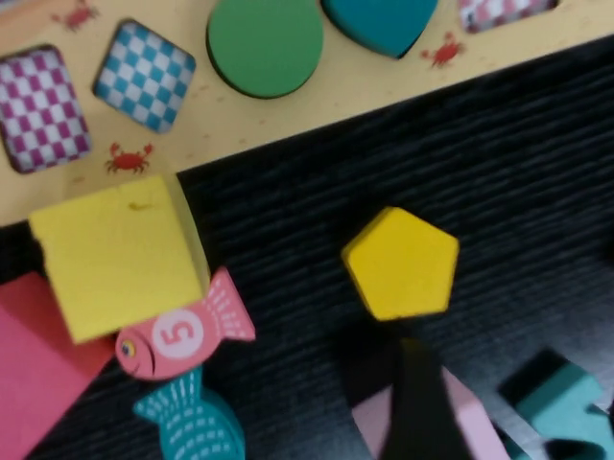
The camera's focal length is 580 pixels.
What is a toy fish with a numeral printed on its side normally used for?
It is normally used in play to help young children learn numbers and counting.
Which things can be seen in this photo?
There are fish-shaped toys, plain coloured blocks, a yellow pentagon, and a pale board with coloured shapes and crab pictures, all on a dark ridged surface.
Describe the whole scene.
Colourful children's toys are scattered over a dark, ridged surface. A light-coloured board decorated with small red crabs and bright shapes runs along the top, with loose blocks and toy fish below it. A dark, blurry object pokes in from the bottom edge.
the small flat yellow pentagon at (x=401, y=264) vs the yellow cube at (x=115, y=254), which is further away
the small flat yellow pentagon
